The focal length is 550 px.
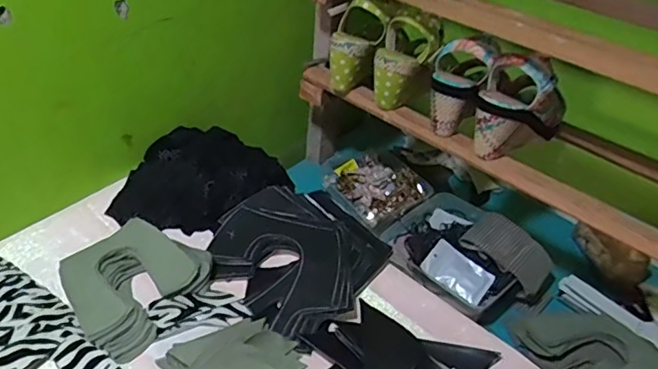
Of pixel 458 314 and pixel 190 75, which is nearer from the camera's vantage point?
pixel 458 314

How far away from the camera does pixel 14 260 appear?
71.5cm

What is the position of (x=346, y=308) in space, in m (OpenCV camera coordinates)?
(0.021, 0.153, 0.688)

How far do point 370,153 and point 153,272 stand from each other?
0.529 meters

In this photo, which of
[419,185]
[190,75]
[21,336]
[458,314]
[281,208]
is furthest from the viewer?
[419,185]

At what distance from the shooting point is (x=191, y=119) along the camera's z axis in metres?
0.912

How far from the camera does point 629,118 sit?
0.958 m

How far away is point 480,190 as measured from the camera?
1.135 metres

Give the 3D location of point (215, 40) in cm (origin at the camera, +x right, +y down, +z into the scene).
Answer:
(-18.8, -23.7, 89.2)

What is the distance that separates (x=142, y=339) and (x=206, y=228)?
0.650ft

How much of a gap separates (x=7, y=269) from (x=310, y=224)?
0.410 m

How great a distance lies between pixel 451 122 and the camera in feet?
2.590

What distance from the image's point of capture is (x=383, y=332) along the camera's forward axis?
0.658 m

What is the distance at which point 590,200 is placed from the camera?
71.2 centimetres

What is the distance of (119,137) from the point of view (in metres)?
0.817

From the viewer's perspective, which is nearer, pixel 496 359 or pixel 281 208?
pixel 496 359

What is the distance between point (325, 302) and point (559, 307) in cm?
42.7

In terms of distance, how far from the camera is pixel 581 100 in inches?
38.81

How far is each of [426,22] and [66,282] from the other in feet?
2.001

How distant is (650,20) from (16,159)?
0.845 m

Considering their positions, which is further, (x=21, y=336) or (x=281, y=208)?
(x=281, y=208)

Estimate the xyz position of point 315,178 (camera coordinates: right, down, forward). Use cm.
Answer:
(-3.0, -1.3, 115.2)

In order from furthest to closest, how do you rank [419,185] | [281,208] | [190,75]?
[419,185]
[190,75]
[281,208]
